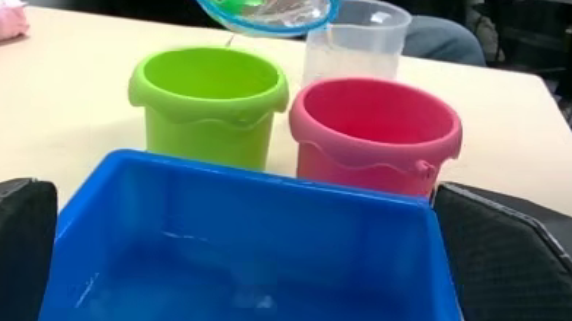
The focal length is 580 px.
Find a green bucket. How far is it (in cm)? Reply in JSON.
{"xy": [203, 101], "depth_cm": 38.3}
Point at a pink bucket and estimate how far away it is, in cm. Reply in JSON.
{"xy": [371, 152], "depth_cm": 34.7}
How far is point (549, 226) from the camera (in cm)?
7.2
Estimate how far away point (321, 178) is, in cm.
37.7
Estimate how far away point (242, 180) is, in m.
0.33
